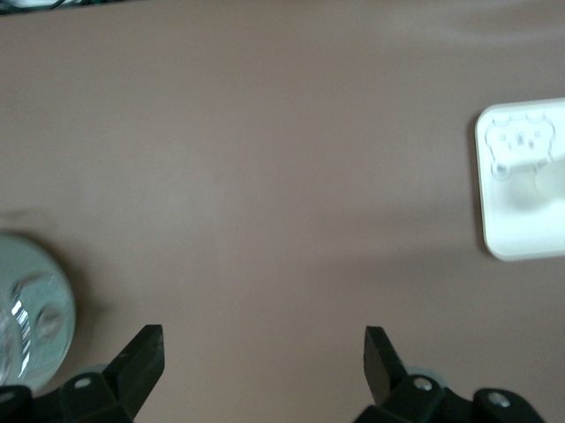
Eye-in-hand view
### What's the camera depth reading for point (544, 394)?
Roughly 50.9 cm.

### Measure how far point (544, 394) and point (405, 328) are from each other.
Estimated: 23.1 cm.

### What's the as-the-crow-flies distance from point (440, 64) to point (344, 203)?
~24.6 cm

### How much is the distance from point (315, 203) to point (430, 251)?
About 18.5 cm apart.

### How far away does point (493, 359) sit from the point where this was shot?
50.8 cm from the camera.

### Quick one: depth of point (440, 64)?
It's roughly 49.7 cm from the lens.

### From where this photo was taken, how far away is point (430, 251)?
It's about 50.4 cm away.

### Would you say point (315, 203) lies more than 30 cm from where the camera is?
yes

